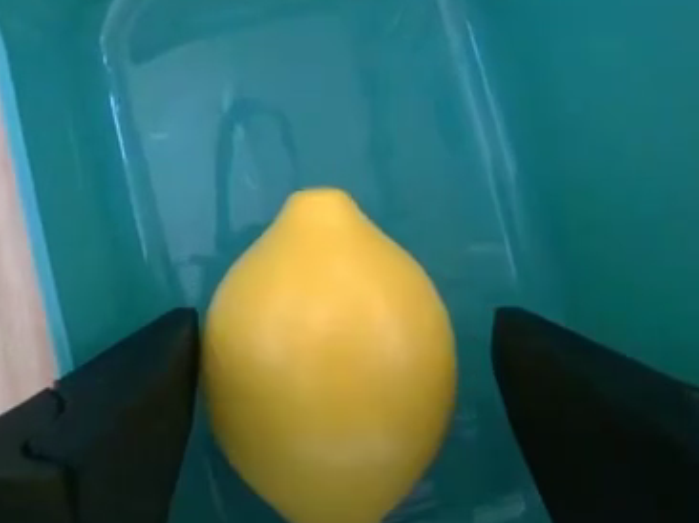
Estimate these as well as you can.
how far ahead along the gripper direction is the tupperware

1.2 centimetres

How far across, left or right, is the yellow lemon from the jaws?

left by 0.5 centimetres

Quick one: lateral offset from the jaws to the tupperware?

right by 4.3 centimetres

